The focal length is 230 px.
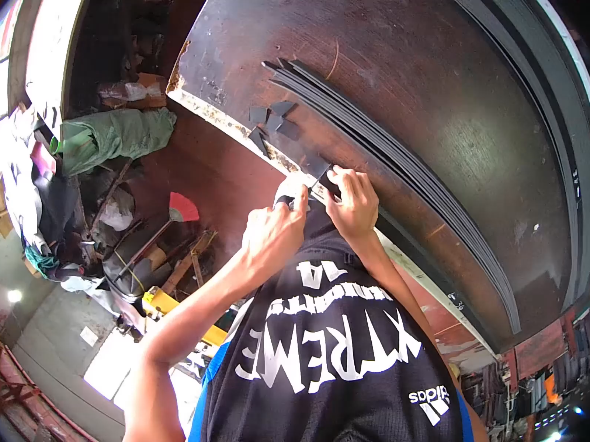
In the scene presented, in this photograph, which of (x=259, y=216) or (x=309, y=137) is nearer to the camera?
(x=259, y=216)

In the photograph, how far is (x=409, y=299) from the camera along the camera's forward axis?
34.5cm

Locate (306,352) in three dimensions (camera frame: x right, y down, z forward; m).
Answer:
(0.013, 0.141, 0.213)

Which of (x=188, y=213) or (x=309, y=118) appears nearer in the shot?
(x=309, y=118)

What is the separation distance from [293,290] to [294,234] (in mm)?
87

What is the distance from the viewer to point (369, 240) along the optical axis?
375mm

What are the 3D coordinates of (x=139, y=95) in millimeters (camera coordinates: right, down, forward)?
(-878, -722, 916)

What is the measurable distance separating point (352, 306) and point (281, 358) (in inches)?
4.26

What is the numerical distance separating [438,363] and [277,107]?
45.6cm

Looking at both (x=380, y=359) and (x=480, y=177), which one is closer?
(x=380, y=359)

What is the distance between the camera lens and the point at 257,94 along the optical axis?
0.349m

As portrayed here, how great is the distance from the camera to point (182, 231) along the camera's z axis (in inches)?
68.02

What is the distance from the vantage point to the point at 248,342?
0.234m

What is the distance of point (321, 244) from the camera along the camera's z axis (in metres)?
0.443

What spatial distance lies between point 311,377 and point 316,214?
1.258 ft

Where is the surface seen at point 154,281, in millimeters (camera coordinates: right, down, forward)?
(-952, 416, 1298)

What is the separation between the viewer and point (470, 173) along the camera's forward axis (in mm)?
319

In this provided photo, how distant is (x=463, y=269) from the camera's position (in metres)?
0.447

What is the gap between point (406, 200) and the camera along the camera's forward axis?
392 millimetres

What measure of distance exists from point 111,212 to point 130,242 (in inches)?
15.03

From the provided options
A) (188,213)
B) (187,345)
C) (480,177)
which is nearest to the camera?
(187,345)

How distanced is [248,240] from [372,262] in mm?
211

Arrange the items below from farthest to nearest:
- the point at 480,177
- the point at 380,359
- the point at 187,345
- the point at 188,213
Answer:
the point at 188,213 → the point at 480,177 → the point at 187,345 → the point at 380,359
